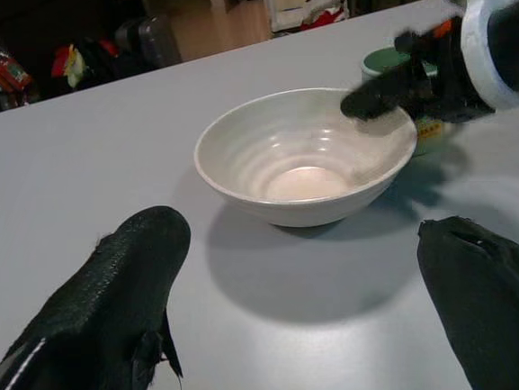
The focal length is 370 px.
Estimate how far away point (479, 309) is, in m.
0.08
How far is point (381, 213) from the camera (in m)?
0.29
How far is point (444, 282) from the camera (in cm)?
8.8
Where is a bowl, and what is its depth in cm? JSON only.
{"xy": [304, 155], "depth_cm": 33.2}
